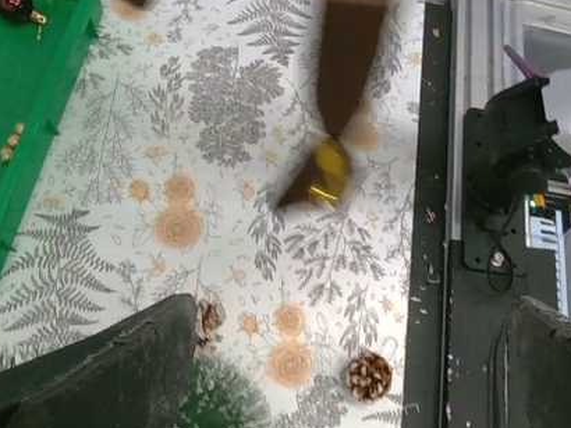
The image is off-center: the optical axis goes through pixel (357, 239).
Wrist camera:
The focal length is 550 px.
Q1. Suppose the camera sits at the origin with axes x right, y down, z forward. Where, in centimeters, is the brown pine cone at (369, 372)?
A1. (1.1, 11.7, 47.8)

